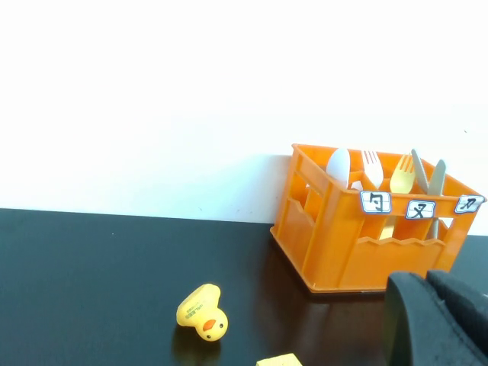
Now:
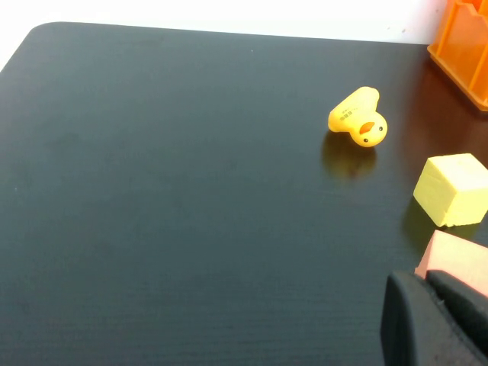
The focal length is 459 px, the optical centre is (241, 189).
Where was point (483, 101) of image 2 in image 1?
[312, 286]
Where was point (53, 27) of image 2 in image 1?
out of view
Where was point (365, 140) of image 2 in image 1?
[208, 336]
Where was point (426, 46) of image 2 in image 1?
[270, 227]
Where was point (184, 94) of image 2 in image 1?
[37, 286]
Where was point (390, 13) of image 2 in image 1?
[239, 199]
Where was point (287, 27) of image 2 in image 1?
[148, 209]
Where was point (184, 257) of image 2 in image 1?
out of view
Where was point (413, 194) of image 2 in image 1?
out of view
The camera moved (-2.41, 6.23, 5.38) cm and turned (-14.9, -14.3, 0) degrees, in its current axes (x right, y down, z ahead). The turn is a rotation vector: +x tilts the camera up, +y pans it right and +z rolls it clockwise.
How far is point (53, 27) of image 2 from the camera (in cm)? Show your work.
Match in image 1: out of view, so can't triangulate
Estimated depth ~ 53.3 cm
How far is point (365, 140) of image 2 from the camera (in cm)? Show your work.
Match in image 1: (208, 336)
Lens distortion: small
Corrected for the turn = (208, 336) rotated by (14.9, 14.3, 0) degrees = (323, 212)
Shift in y = 212 - 140 = 72 px
Pixels from centre = 212 - 189 = 23 px
Depth = (focal length * move down - pixels from centre * move ahead) / shift = (459 * 6.23 - 23 * 5.38) / 72 = (2859.57 - 123.74) / 72 = 2735.83 / 72 = 38.0 cm
